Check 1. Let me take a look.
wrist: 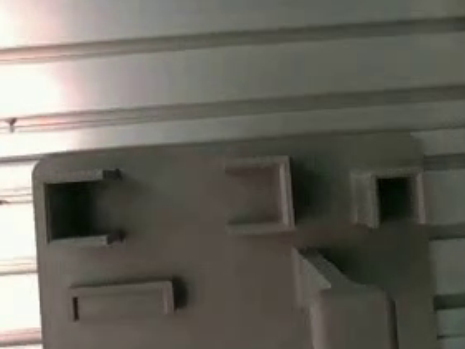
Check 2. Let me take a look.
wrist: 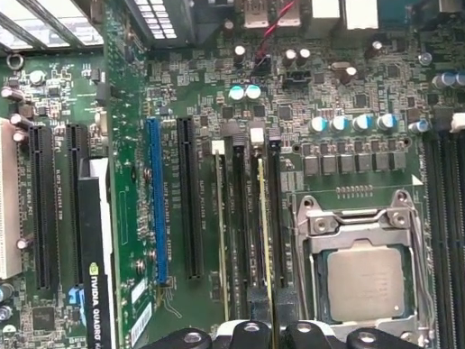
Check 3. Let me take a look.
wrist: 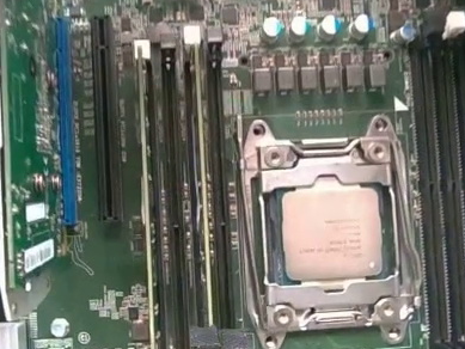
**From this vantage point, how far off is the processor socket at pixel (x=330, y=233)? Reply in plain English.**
It's roughly 21 centimetres from the lens.

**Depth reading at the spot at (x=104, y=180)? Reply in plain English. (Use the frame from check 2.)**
Depth: 14 centimetres.

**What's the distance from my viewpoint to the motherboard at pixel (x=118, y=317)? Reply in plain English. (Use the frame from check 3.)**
It's 21 centimetres away.

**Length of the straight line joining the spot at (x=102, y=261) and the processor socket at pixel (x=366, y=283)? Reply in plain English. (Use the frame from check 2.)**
About 14 centimetres apart.

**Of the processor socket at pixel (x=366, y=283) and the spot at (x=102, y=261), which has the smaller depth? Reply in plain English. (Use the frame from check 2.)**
The spot at (x=102, y=261) is closer to the camera.

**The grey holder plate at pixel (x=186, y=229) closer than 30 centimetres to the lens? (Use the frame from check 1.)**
no

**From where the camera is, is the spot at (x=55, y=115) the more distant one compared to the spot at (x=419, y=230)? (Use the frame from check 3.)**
no

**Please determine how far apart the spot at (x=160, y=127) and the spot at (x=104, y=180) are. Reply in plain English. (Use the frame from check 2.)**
Somewhere around 8 centimetres.

